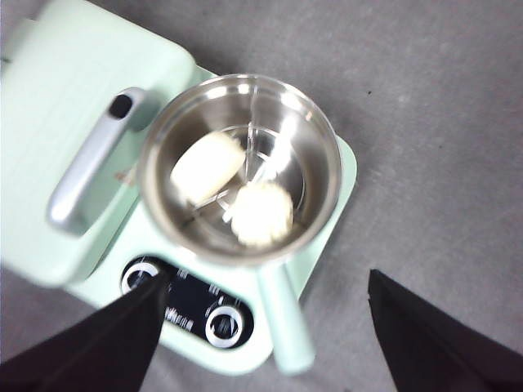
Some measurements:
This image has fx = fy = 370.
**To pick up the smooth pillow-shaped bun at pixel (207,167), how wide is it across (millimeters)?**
Somewhere near 43 mm.

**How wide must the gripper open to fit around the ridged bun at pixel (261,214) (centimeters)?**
Something like 4.9 cm.

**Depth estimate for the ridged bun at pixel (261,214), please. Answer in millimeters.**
Approximately 295 mm.

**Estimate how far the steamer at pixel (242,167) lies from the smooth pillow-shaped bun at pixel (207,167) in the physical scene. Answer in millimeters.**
It comes to 34 mm.

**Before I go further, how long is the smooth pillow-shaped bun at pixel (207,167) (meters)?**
0.064 m.

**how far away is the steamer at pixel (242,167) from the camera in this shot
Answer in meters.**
Approximately 0.314 m.

